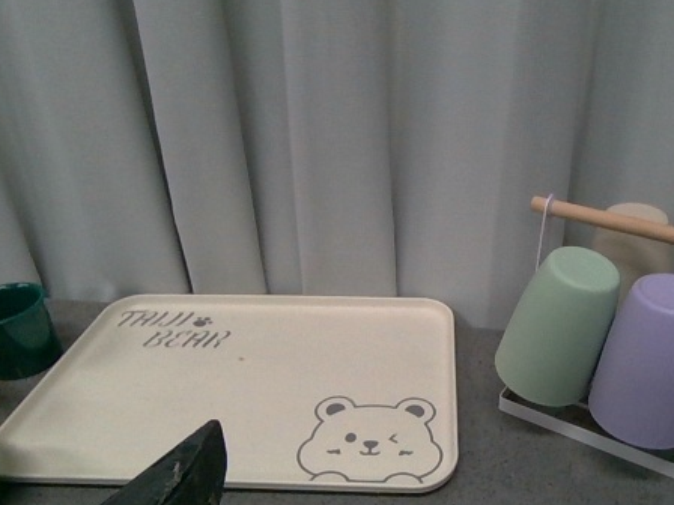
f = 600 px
What lateral correction lines the TCP up with the cup rack @ (623, 220), in metres? Use a full sentence. The lateral offset of the cup rack @ (623, 220) from the gripper fingertips is 0.160 meters right.
Quick one: depth of the cup rack @ (623, 220), in metres? Use a full sentence. The cup rack @ (623, 220) is at a depth of 0.473 meters.
